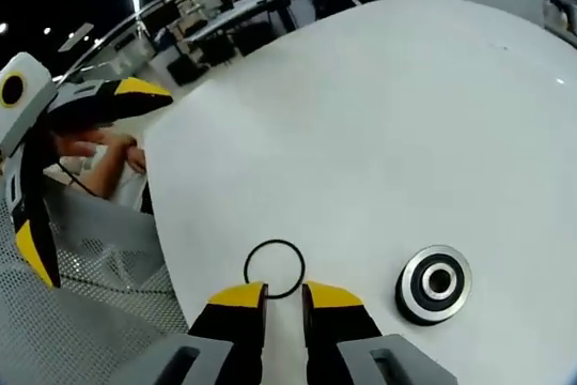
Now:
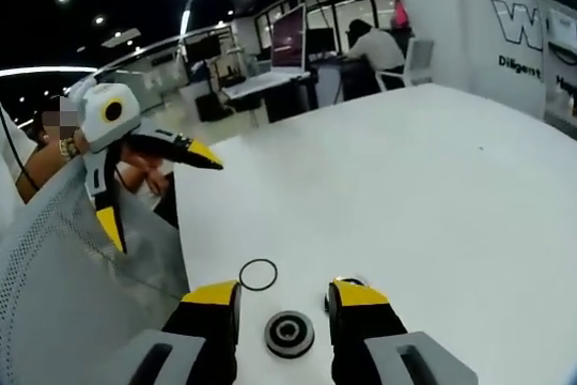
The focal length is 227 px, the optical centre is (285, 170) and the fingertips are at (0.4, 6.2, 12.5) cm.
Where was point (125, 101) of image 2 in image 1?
[26, 71]
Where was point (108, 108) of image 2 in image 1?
[4, 88]
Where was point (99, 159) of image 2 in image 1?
[16, 162]
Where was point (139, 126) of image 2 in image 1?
[55, 98]
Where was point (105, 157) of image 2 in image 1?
[21, 156]
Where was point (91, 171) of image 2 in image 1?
[9, 181]
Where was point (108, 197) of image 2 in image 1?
[27, 209]
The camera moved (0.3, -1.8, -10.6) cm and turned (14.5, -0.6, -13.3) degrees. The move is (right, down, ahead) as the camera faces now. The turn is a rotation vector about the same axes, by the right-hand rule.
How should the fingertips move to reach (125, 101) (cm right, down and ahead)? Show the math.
In image 1: (26, 71)
Lens distortion: too large to triangulate
Estimated depth ~ 19.6 cm
Right of the camera ~ -17.6 cm
Down from the camera ~ -7.7 cm
From the fingertips = (right, down, depth) - fingertips = (-17.6, -7.7, 19.6) - (0.4, 6.2, 12.5) = (-18.0, -13.9, 7.1) cm
Between the fingers? no
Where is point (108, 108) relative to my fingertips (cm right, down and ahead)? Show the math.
In image 1: (4, 88)
Lens distortion: too large to triangulate
Estimated depth ~ 18.0 cm
Right of the camera ~ -18.8 cm
Down from the camera ~ -6.6 cm
From the fingertips = (right, down, depth) - fingertips = (-18.8, -6.6, 18.0) - (0.4, 6.2, 12.5) = (-19.2, -12.8, 5.5) cm
Between the fingers? no
